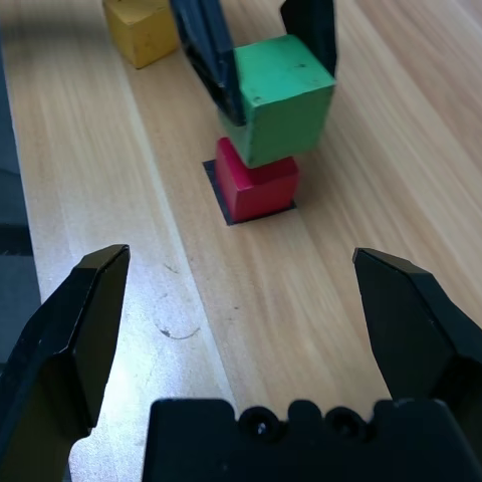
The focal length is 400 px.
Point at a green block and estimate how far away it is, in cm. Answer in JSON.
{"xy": [286, 84], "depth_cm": 17.8}
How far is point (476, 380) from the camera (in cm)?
7.7
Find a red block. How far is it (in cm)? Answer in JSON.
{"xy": [255, 193], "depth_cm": 23.4}
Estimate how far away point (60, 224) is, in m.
0.257
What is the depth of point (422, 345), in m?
0.089
